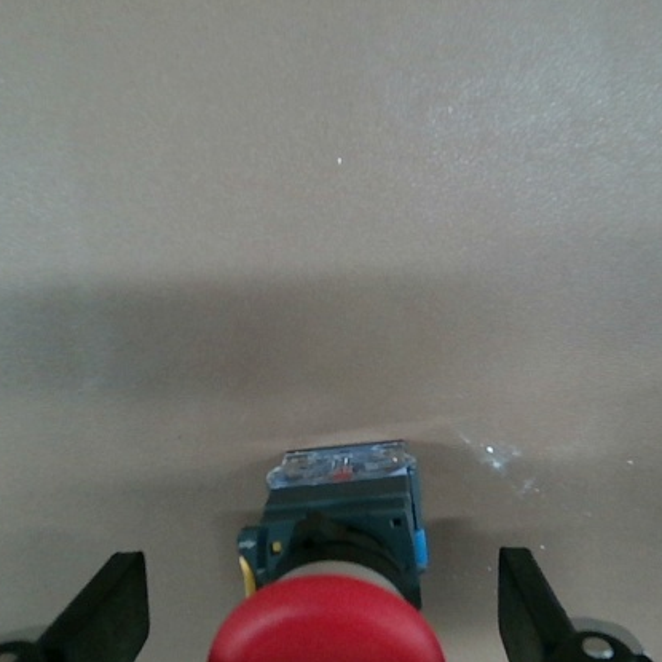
- What's the spacing between the jaw tips and the red button? [centimetres]
- It's 7.3 cm.
